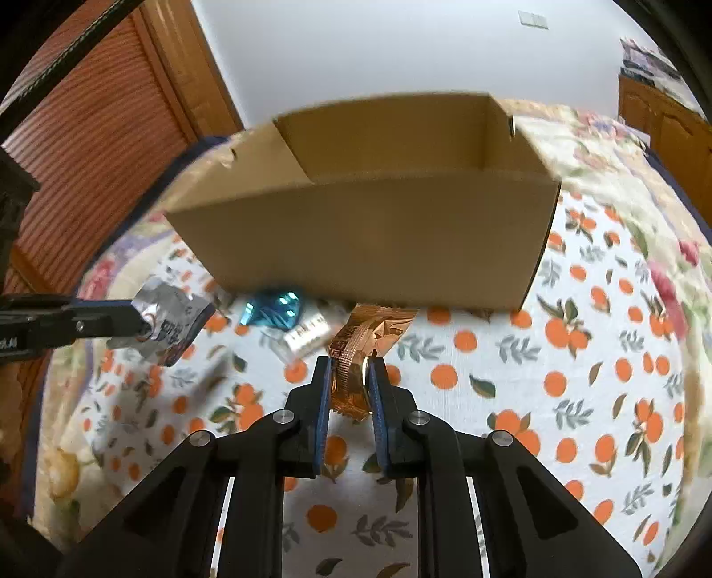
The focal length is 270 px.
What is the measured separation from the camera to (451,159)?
0.32 meters

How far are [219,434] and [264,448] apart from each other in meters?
0.17

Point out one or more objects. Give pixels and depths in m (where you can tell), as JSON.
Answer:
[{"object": "copper-gold snack packet", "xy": [360, 351], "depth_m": 0.121}, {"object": "small clear-wrapped snack", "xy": [307, 338]}, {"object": "box", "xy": [369, 249], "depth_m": 0.184}]

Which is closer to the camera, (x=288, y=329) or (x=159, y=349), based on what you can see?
(x=159, y=349)

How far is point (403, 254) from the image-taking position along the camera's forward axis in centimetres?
18.0

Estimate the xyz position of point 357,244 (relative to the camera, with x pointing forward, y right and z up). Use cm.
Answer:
(18.3, 0.6, 3.4)

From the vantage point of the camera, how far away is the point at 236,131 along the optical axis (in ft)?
5.16

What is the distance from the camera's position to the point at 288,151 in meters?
0.37

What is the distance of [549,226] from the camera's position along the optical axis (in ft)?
0.41

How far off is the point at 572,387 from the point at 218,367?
30.8cm

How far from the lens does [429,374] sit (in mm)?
189

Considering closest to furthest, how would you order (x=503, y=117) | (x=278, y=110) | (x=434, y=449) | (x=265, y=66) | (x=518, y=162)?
1. (x=434, y=449)
2. (x=518, y=162)
3. (x=503, y=117)
4. (x=265, y=66)
5. (x=278, y=110)

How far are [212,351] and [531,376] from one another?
0.944 ft

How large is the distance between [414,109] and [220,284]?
320 mm

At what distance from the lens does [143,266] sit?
38.9 centimetres

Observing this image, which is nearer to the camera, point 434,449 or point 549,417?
point 434,449

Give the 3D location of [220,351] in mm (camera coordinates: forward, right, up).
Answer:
(248, -128, -56)

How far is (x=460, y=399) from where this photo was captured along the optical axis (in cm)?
17.0
